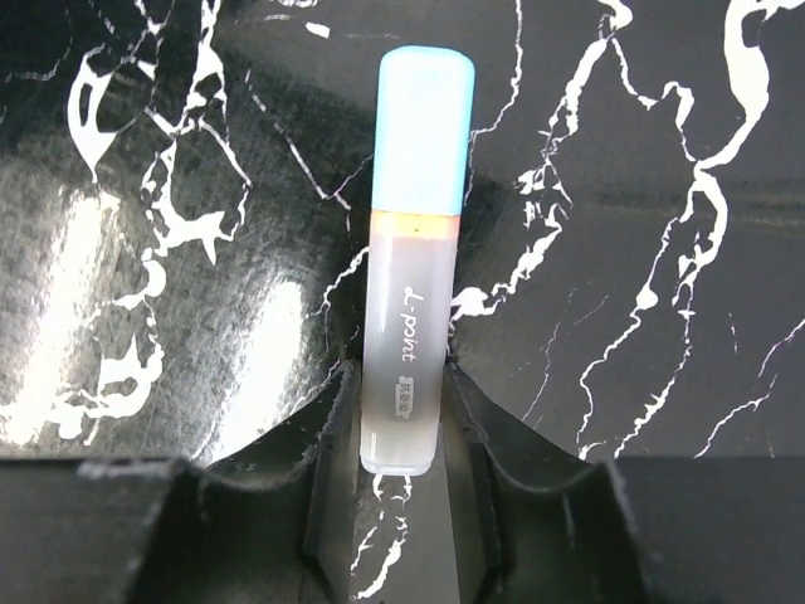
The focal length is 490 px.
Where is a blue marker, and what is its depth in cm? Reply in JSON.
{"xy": [425, 82], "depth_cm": 10.9}
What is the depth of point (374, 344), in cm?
12.8
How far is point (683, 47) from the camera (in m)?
0.138
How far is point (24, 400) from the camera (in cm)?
14.6
